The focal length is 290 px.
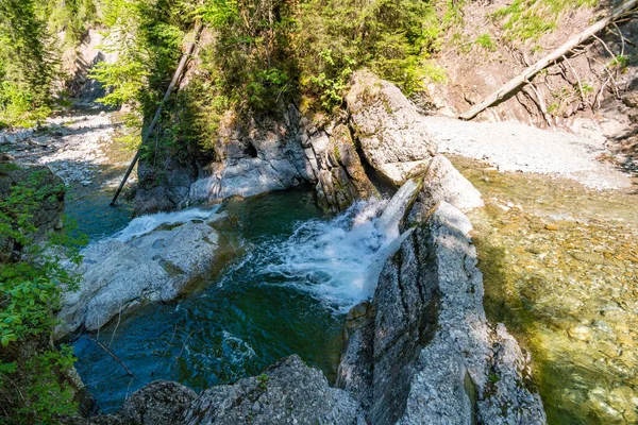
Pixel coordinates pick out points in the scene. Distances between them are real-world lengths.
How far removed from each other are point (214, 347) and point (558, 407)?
6.65 meters

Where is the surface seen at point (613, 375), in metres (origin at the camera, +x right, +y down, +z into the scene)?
(3.89, 2.16, 3.86)

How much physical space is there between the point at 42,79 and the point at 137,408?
3890cm

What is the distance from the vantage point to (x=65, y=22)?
4741 centimetres

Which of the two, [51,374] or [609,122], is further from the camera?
[609,122]

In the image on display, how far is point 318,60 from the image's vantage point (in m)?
12.8

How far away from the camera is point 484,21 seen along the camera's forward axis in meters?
16.8

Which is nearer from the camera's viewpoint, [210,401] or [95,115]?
[210,401]

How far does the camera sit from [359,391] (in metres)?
4.90

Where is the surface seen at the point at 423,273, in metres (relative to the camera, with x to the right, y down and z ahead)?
(1.97, 1.15, 5.48)

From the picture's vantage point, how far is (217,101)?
14703 mm

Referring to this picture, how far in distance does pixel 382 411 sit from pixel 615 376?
310 cm

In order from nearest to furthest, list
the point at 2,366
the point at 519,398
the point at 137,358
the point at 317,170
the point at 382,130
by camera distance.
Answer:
the point at 2,366
the point at 519,398
the point at 137,358
the point at 382,130
the point at 317,170

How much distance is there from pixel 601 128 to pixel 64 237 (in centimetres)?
1797

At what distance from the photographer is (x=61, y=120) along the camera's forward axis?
33500mm

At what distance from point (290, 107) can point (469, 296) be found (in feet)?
40.7

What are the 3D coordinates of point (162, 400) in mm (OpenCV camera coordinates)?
(-2380, 2848, 4426)

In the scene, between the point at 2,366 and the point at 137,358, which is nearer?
the point at 2,366

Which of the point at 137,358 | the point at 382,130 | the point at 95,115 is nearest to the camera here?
the point at 137,358

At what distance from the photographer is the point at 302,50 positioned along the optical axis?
45.1ft

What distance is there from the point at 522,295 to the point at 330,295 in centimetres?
479

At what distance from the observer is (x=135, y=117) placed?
1560 centimetres

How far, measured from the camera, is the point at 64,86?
43031 mm
